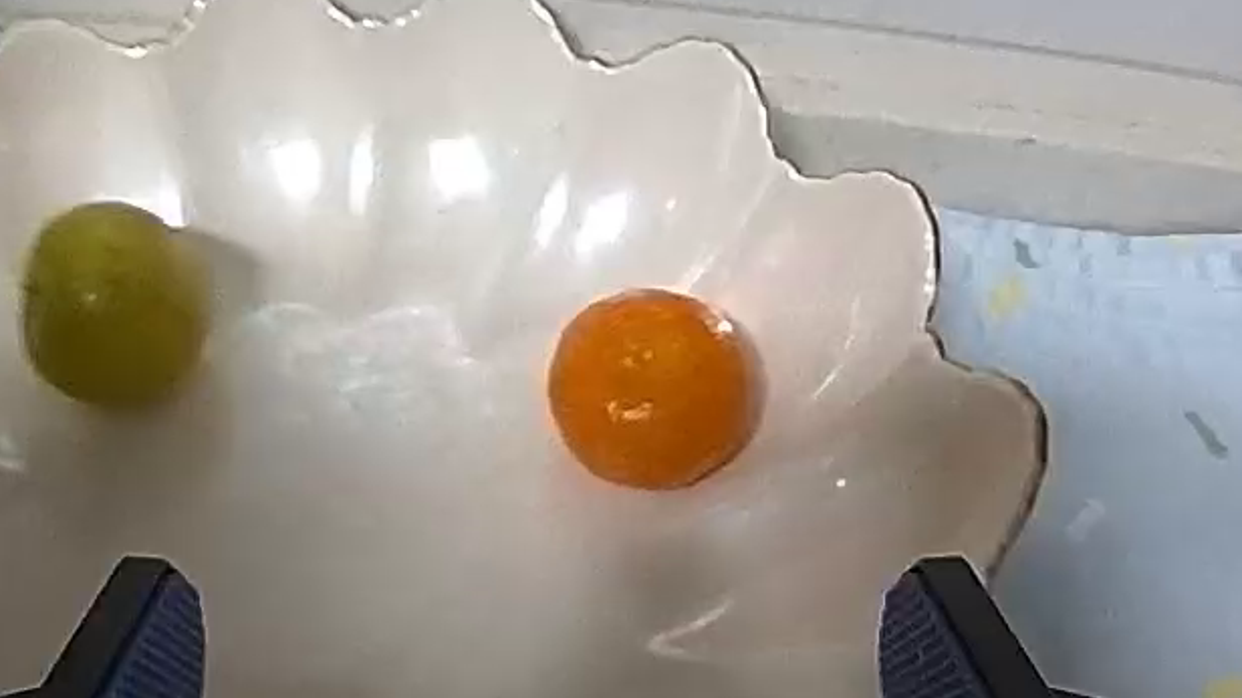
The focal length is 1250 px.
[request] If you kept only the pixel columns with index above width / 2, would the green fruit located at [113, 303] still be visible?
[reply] no
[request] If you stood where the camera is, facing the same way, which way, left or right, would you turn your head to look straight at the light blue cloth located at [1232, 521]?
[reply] right
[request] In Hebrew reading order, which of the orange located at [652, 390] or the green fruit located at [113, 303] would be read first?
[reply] the orange
